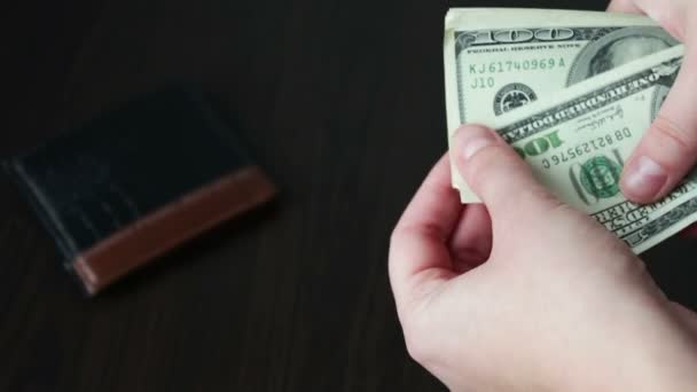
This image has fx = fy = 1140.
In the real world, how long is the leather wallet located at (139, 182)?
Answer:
The actual length of the leather wallet located at (139, 182) is close to 91 millimeters.
